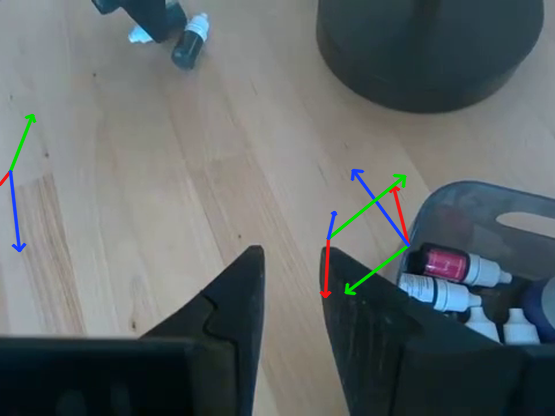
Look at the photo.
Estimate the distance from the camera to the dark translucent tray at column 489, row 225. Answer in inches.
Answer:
7.5 in
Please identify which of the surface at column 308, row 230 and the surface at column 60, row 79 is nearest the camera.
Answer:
The surface at column 308, row 230
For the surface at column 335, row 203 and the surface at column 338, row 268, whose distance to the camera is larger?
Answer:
The surface at column 335, row 203
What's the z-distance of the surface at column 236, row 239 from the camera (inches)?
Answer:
9.5 in
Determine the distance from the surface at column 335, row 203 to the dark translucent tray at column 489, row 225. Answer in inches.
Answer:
3.5 in
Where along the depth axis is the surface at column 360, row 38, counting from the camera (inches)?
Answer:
10.3 in
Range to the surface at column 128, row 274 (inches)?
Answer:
9.3 in
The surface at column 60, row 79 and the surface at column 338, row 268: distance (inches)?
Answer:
11.9 in
